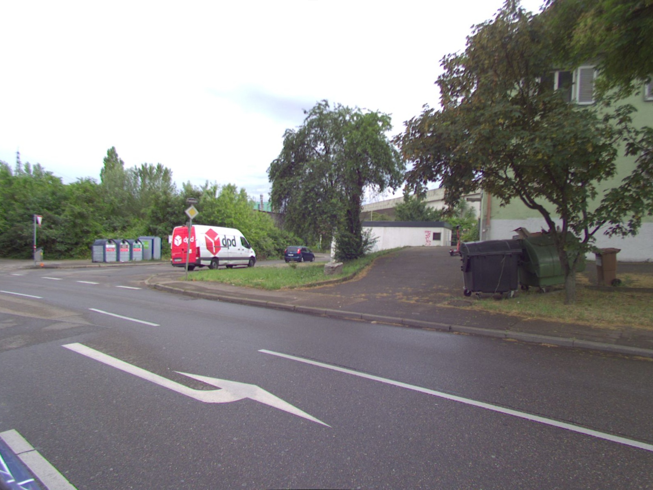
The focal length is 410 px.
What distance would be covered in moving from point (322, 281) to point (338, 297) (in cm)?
232

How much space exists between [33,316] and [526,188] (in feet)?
38.0

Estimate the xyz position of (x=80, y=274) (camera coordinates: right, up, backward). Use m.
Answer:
(-13.47, -1.56, -21.92)

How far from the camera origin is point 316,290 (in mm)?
12527

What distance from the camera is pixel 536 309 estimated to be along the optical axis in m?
8.83

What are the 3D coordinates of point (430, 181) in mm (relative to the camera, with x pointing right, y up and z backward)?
(2294, 1365, -9036)

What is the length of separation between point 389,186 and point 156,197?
84.8ft

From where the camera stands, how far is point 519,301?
31.7 ft

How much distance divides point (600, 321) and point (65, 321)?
34.6 ft

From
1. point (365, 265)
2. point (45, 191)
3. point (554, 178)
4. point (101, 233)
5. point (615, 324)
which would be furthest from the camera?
point (45, 191)

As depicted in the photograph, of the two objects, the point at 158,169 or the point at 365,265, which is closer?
the point at 365,265

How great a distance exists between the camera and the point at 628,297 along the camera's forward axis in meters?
9.25

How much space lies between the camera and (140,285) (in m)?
16.6

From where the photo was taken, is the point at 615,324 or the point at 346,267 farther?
the point at 346,267

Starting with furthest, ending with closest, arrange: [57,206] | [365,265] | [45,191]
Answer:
[45,191], [57,206], [365,265]

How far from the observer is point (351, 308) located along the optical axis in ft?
31.9

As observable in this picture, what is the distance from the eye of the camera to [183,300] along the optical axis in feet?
39.5

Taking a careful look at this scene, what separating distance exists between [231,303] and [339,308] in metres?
3.43

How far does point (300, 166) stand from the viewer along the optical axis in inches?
715

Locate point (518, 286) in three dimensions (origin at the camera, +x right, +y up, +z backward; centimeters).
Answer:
(465, -98, -1004)

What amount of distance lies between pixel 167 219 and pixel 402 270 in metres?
28.3

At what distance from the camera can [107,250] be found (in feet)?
95.0
